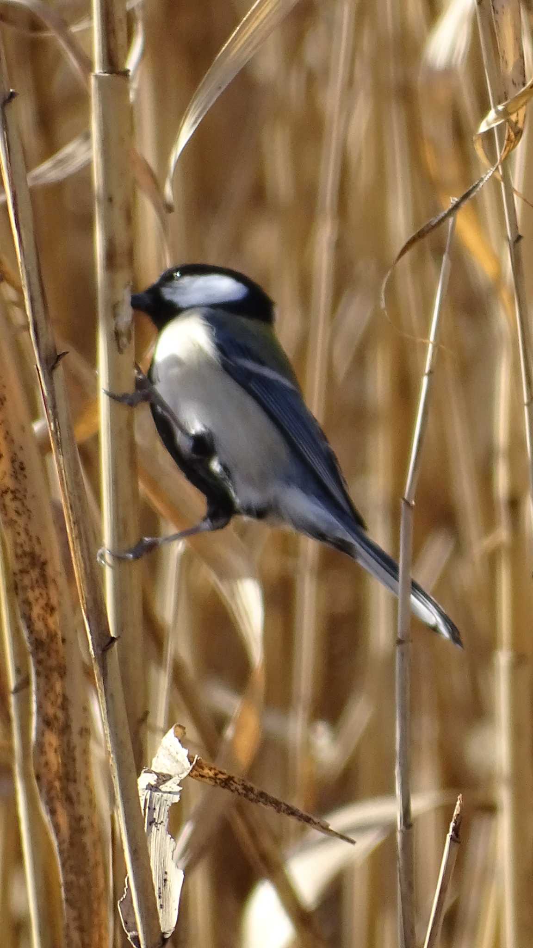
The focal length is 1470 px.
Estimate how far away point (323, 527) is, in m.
0.437
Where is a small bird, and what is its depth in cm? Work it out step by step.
Position in the image: (248, 423)
Opposite edges: (154, 283), (458, 645)
Span in the image = √((458 − 154)² + (645 − 283)²) = 473 px
Actual span ≈ 14.5 cm
Distance from the camera = focal length × actual span ÷ span in the image = 1470 × 14.5 ÷ 473 = 45.1 cm
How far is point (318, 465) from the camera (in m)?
0.446
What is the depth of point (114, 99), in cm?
33.0
